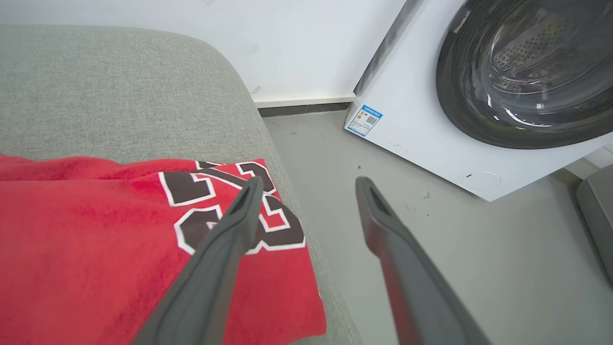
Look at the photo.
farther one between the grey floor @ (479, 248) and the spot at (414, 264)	the grey floor @ (479, 248)
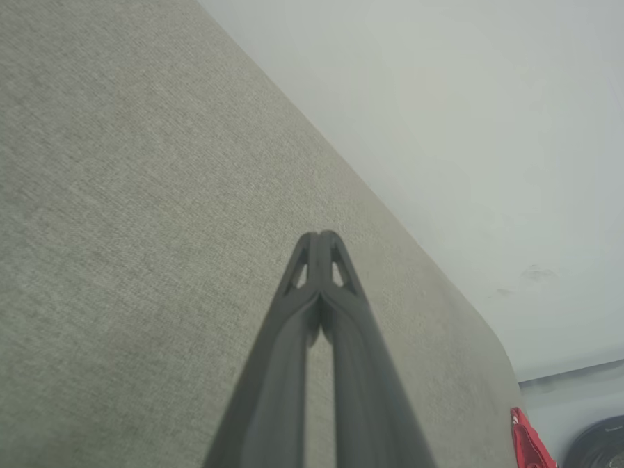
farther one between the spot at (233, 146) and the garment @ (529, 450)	the garment @ (529, 450)
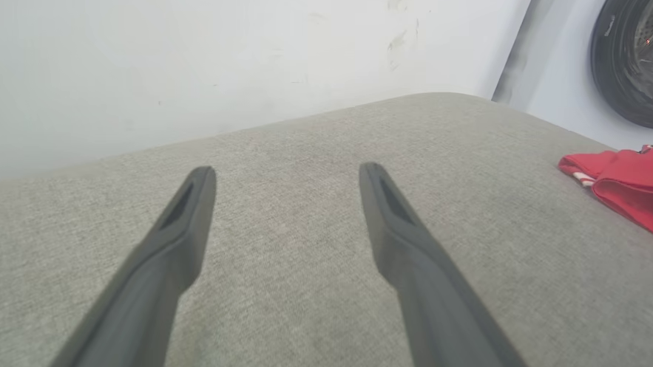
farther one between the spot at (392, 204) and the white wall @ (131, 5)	the white wall @ (131, 5)
